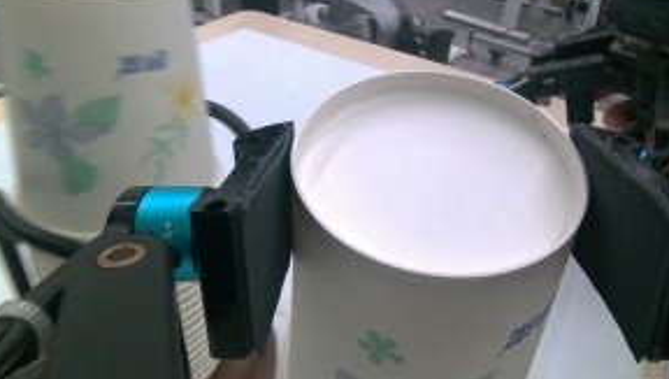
Let me know the depth of the cup near (428, 261). [cm]
About 7.8 cm.
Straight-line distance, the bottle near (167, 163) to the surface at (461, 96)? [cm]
No bottle in view.
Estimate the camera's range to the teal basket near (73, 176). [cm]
Not found.
